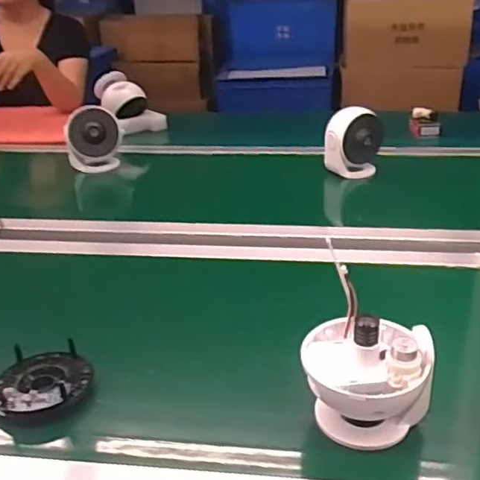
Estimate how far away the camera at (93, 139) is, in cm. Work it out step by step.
Edge pixels: (92, 105), (92, 173)
Actual size ≈ 15.7 cm
Size in the image = 173 - 105 = 68 px
Focal length ≈ 580 px
Distance = focal length * actual size / size in the image = 580 * 15.7 / 68 = 133.9 cm
